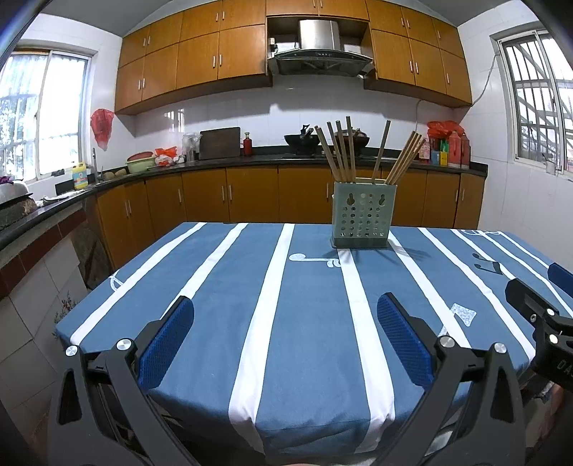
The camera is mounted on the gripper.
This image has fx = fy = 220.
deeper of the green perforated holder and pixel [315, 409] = the green perforated holder
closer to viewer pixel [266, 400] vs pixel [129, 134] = pixel [266, 400]
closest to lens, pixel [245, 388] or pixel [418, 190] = pixel [245, 388]
